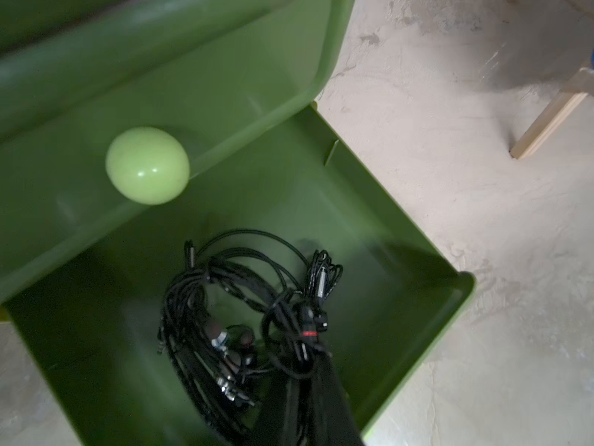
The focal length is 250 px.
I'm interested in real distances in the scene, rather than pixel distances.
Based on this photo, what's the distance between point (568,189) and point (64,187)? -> 357 mm
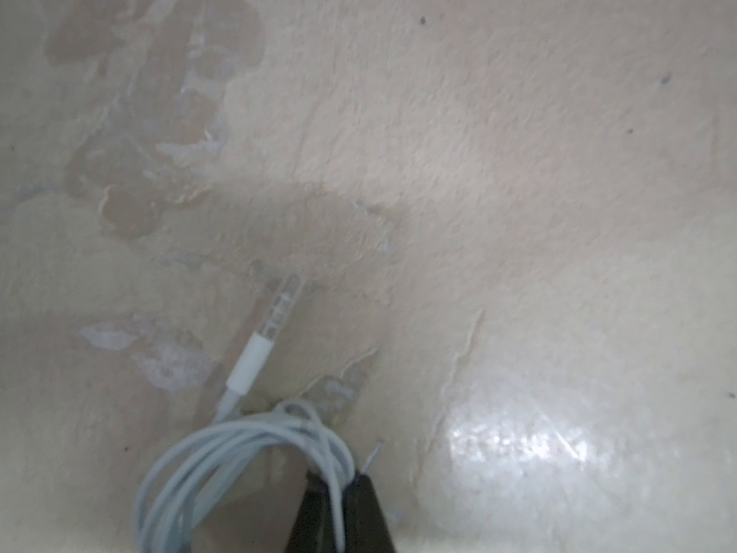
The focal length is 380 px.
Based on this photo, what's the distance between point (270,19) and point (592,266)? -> 87 mm
